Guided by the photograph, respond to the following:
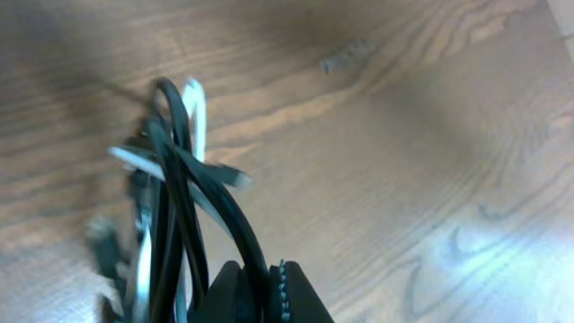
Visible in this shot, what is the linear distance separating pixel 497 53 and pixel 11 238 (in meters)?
0.606

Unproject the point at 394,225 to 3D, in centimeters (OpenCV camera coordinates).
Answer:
(10.7, 6.4, 37.5)

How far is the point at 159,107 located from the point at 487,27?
1.615 feet

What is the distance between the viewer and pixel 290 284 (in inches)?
3.13

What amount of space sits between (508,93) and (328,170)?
353 mm

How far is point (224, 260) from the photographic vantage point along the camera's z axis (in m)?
0.276

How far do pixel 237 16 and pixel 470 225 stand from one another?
0.350 meters

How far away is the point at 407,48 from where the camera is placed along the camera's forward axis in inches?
17.01

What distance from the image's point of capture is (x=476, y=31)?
0.517 meters

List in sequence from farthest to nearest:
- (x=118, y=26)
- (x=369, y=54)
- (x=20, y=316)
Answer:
(x=369, y=54) → (x=118, y=26) → (x=20, y=316)

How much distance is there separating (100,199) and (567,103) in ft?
2.361

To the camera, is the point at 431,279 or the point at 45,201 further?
the point at 431,279

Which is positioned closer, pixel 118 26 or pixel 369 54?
pixel 118 26

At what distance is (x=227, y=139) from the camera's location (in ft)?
0.960

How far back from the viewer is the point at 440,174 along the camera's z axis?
0.425 meters

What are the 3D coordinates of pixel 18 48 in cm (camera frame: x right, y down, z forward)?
(-17.6, -7.4, 22.3)

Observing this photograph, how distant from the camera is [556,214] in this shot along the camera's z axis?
0.547 metres

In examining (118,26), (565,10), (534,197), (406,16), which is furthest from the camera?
(565,10)

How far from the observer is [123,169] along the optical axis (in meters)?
0.247

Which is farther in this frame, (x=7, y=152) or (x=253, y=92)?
(x=253, y=92)

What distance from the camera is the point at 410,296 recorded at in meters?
0.371

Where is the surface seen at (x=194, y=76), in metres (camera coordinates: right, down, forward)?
(-0.075, -0.068, 0.286)

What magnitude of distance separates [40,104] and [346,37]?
28.7 centimetres
